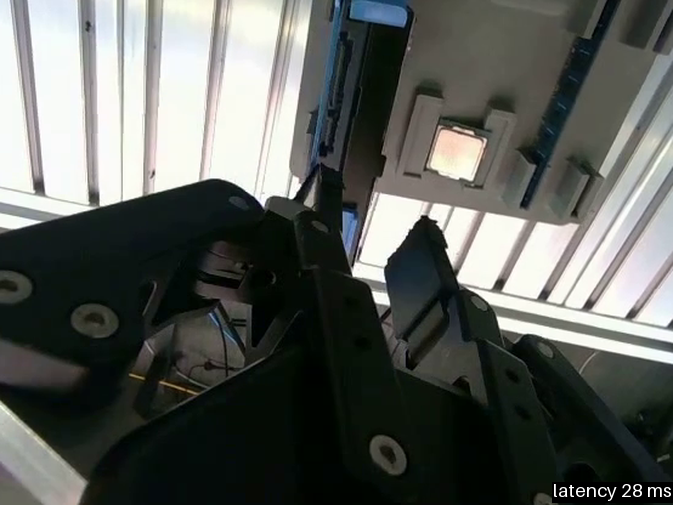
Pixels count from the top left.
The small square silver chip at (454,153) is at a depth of 31.2 cm.
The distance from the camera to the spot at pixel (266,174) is 34.3 cm.
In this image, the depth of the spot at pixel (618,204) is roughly 34.7 cm.
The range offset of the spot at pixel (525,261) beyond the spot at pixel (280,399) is 30.2 cm.
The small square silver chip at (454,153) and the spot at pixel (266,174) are 13.1 cm apart.
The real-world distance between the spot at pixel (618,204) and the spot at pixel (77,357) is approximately 37.5 cm.
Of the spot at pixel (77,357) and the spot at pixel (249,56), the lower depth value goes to the spot at pixel (77,357).
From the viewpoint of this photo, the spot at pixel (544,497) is 6.9 cm away.
